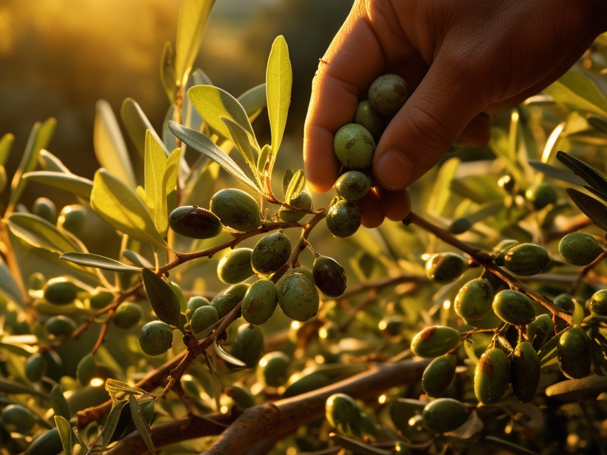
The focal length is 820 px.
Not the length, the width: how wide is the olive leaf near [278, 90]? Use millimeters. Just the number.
10
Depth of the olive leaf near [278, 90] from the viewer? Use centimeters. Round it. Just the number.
31
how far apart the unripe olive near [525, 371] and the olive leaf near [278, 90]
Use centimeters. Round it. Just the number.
14
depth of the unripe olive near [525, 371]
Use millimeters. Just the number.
292
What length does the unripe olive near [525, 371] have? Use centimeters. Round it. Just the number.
2
